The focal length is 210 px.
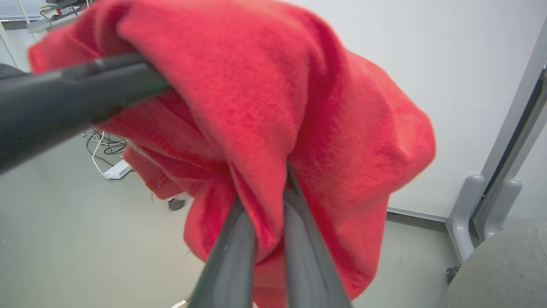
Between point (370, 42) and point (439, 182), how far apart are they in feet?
1.399

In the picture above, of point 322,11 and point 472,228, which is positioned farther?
point 472,228

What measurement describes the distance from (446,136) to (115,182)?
4.511 ft

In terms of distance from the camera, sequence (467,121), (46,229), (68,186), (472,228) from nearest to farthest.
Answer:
(467,121), (472,228), (46,229), (68,186)

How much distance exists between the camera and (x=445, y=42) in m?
0.425

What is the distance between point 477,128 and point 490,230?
31.5 centimetres

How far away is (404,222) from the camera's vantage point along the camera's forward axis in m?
0.711

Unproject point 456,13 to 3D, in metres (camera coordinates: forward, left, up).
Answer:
(0.395, -0.369, 0.277)

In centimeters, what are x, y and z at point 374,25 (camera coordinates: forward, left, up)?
(46.1, -23.0, 28.3)

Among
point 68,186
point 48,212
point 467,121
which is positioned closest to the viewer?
point 467,121

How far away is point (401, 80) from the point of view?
49.0 centimetres

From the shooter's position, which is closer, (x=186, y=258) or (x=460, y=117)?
(x=460, y=117)

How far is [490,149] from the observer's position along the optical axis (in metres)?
0.486

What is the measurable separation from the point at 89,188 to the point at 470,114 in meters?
1.538

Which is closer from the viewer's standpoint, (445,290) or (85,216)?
(445,290)

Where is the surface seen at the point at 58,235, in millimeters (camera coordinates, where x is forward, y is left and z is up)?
(785, 840, -330)

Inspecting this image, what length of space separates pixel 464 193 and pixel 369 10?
0.542m

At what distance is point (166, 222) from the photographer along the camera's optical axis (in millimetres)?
802

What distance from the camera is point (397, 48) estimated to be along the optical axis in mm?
464

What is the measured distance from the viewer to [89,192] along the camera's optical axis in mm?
1018

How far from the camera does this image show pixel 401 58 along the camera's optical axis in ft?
1.546

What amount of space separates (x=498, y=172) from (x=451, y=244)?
26.3 cm

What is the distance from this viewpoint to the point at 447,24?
409mm
